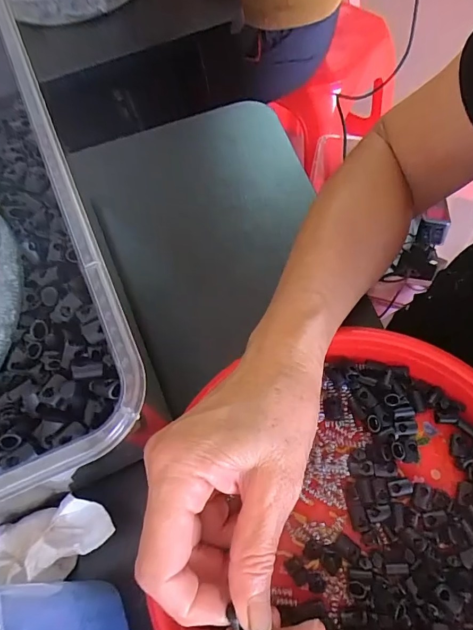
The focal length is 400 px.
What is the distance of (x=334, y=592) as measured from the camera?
8.66 inches

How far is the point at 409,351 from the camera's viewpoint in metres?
0.257

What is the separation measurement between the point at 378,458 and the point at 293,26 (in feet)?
2.433

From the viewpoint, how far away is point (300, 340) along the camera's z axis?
0.662ft

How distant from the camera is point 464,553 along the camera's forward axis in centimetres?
21.1

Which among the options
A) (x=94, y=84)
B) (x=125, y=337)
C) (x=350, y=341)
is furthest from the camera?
(x=94, y=84)

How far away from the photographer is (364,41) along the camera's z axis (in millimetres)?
859

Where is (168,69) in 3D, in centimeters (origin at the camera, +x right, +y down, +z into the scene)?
(-7.4, -27.8, 50.1)

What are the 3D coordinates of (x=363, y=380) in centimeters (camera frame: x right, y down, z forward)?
(8.8, 4.6, 26.5)

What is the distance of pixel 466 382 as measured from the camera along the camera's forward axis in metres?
0.244

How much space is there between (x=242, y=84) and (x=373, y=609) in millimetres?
773

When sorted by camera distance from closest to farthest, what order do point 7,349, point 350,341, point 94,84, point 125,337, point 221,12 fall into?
point 125,337 → point 7,349 → point 350,341 → point 94,84 → point 221,12

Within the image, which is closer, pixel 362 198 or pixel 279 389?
pixel 279 389

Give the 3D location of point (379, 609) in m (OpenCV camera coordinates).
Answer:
(0.082, 0.170, 0.209)

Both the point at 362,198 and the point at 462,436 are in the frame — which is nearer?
the point at 462,436

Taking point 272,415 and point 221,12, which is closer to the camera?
point 272,415

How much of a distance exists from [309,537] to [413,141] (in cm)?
27.4

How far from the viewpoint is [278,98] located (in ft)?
2.683

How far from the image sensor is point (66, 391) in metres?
0.201

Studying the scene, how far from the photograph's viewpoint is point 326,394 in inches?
10.47

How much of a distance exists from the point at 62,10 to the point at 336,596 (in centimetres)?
60.4

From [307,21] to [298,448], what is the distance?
0.779m

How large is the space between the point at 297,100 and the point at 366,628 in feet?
2.835
